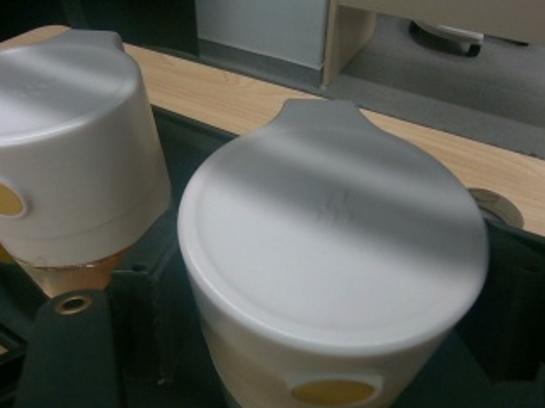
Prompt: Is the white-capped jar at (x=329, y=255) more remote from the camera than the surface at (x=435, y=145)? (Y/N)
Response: N

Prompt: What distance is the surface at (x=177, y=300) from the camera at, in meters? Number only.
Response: 0.077

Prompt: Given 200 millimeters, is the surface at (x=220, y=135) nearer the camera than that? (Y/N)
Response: N

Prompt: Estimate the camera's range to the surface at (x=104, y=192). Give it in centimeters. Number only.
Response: 10.5

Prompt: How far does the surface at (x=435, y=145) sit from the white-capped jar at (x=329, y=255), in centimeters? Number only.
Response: 30.2

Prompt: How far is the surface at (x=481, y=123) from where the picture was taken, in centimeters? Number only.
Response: 142.8

